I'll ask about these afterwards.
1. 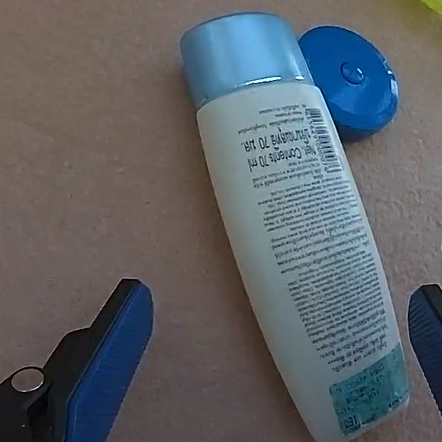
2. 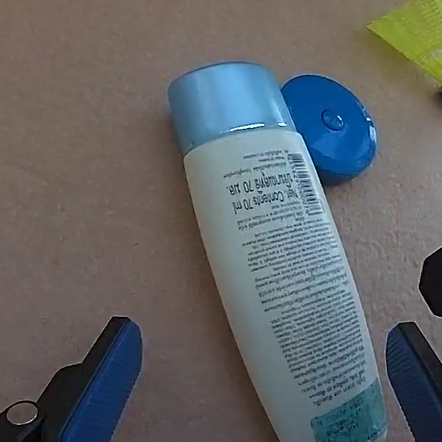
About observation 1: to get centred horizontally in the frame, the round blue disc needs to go left.
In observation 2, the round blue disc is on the right.
